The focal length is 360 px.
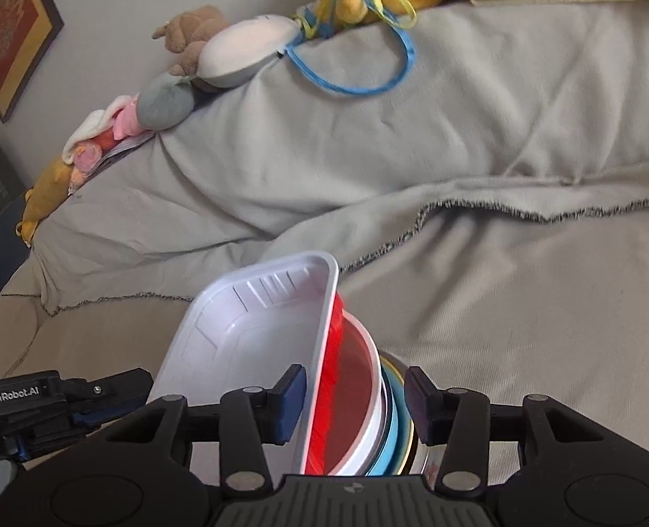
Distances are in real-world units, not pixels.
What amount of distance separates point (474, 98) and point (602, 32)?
0.689ft

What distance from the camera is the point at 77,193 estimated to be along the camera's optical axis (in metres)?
0.854

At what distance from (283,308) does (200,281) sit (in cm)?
49.1

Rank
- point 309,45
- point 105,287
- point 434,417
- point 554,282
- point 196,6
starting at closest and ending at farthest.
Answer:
point 434,417, point 554,282, point 309,45, point 196,6, point 105,287

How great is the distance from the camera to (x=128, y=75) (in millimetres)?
802

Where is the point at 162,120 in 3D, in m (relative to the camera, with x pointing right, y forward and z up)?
(-0.286, 0.565, 0.251)

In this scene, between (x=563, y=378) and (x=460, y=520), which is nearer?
(x=460, y=520)

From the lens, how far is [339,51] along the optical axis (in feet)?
1.473

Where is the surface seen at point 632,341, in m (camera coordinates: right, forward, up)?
(0.262, 0.226, -0.063)

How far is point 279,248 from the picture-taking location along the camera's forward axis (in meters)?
0.570

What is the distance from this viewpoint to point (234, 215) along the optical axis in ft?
2.091

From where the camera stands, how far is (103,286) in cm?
90.8

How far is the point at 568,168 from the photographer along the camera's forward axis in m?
0.419

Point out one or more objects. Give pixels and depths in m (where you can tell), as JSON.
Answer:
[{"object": "white plastic tray", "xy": [251, 329]}, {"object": "grey blanket", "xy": [349, 153], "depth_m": 0.527}, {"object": "red bowl", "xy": [354, 398]}, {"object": "blue cord", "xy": [356, 91]}, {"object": "beige sofa seat", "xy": [570, 349], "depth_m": 0.256}]

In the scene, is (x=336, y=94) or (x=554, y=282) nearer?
(x=554, y=282)

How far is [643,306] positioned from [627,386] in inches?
3.47

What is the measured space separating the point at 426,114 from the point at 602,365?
14.64 inches

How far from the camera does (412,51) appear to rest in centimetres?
40.6
